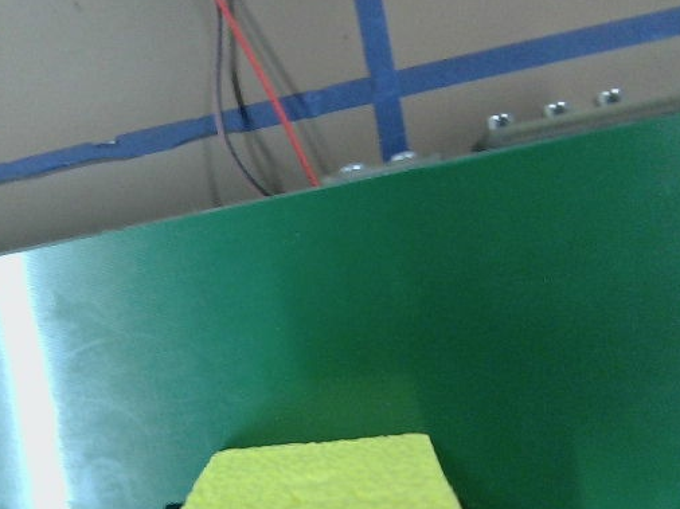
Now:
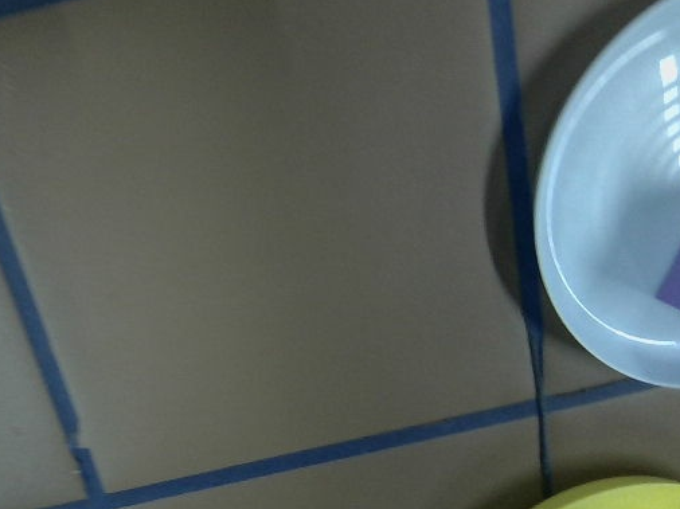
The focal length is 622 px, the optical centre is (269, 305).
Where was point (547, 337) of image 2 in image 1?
out of view
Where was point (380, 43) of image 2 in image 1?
out of view
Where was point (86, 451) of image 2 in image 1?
out of view
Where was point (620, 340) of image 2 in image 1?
out of view
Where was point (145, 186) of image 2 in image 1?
out of view
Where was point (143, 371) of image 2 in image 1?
out of view
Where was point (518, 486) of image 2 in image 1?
out of view
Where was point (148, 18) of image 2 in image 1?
out of view
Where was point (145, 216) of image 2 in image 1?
out of view
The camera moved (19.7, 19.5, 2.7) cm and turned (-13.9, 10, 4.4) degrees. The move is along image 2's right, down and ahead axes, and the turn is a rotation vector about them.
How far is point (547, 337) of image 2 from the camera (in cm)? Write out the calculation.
Same point in image 1: out of view, so can't triangulate
Depth ≈ 31.7 cm
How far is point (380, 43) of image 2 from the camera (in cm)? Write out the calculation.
Same point in image 1: out of view, so can't triangulate
Depth ≈ 27.0 cm
